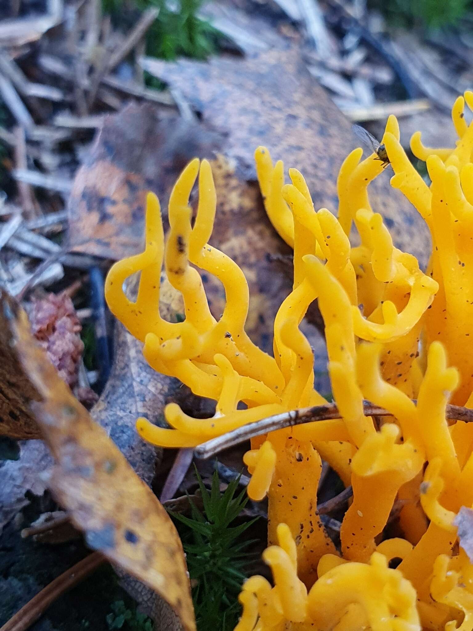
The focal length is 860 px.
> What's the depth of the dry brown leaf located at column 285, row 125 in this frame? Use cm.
about 10.4cm
